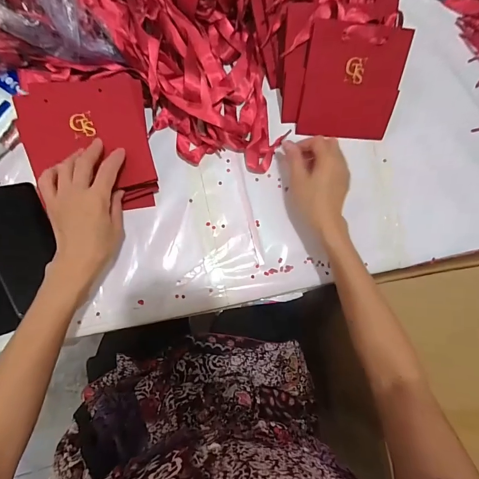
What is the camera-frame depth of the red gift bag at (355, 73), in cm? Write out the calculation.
Opposite edges: (344, 22), (325, 136)
Real size parallel to the image plane: about 16.4 cm
Apparent size = sqrt((344 - 325)^2 + (136 - 22)^2) = 116 px
Focal length: about 330 px
Distance = focal length * real size / apparent size = 330 * 16.4 / 116 = 46.7 cm
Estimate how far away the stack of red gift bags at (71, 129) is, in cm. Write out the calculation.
Opposite edges: (19, 139), (148, 139)
Real size parallel to the image plane: about 16.7 cm
Apparent size = 148 - 19 = 129 px
Distance = focal length * real size / apparent size = 330 * 16.7 / 129 = 42.7 cm
